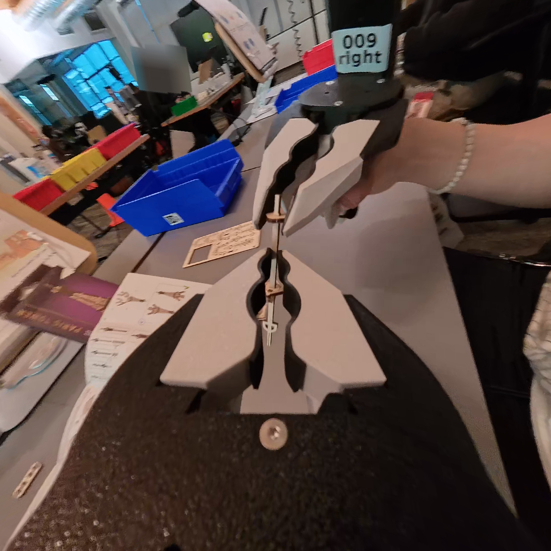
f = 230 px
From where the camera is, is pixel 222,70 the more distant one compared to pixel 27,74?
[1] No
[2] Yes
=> [1] No
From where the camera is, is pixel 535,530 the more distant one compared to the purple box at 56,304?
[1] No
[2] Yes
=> [1] No
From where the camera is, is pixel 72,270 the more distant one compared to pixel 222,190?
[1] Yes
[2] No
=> [2] No
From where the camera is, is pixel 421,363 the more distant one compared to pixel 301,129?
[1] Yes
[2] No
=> [2] No
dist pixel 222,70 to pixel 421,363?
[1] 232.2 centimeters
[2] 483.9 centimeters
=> [2] 483.9 centimeters
